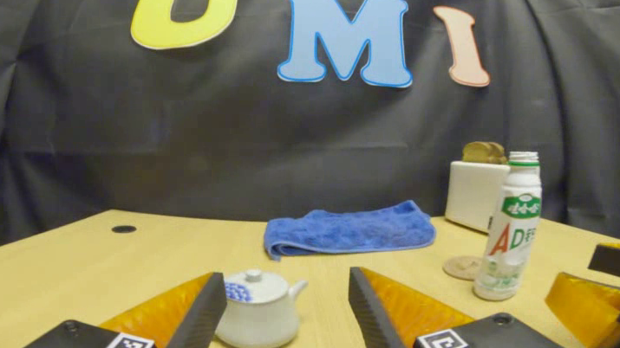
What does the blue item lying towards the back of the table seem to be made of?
It seems to be made of soft fabric.
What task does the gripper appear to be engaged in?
It appears to be approaching a small white pot, perhaps to grasp it.
How far away does the spot at column 270, row 254 sit from the point where this was shot?
0.459 m.
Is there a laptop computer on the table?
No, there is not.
Estimate how far from the lens the spot at column 378, row 243 is.
0.511 m.
Checking: how far is the teapot at column 259, row 311 from my camera right now?
0.198 m.
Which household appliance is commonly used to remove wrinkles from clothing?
A clothes iron.
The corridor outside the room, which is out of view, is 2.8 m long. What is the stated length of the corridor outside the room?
2.8 m
How far is the spot at column 329, row 99 from where the picture was taken?
0.658 m.
